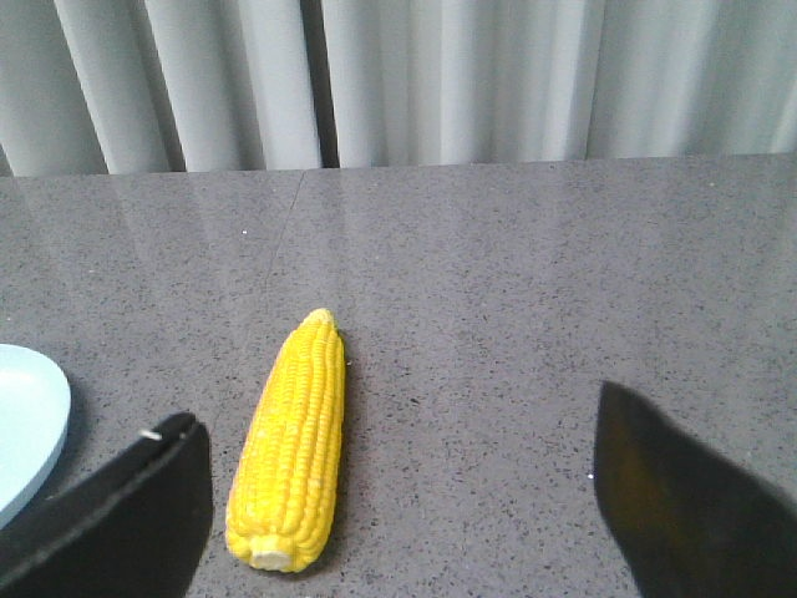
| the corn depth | 28 cm. |
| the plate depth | 40 cm. |
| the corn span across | 5 cm. |
